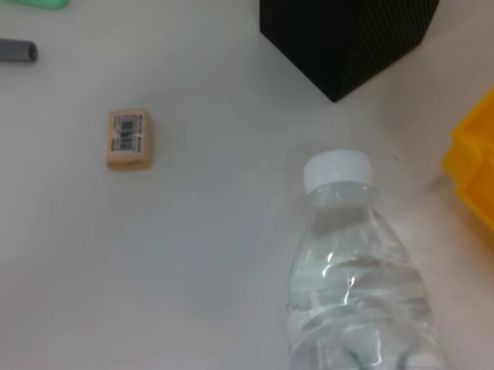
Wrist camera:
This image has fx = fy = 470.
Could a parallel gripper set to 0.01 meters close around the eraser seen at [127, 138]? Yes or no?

no

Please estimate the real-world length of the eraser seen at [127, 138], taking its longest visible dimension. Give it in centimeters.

3.3 centimeters

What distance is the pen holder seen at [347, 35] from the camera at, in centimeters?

22.6 centimeters

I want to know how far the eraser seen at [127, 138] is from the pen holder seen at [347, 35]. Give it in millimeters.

124 millimeters

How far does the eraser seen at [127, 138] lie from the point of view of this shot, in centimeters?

25.0 centimeters

